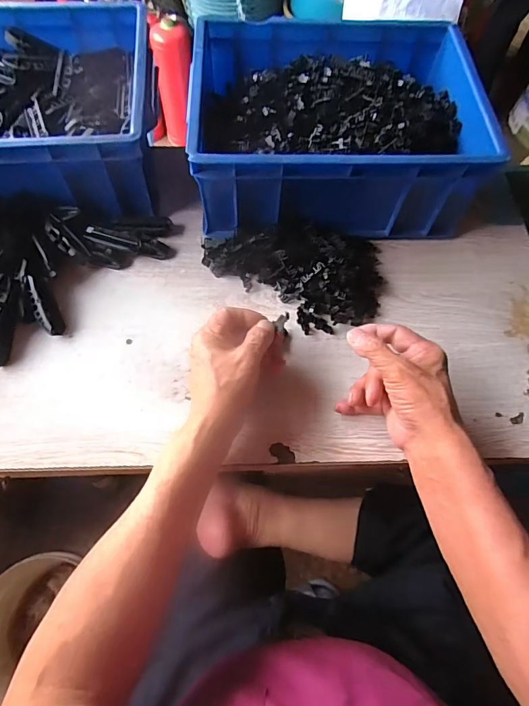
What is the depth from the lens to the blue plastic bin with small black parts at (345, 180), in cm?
53.1
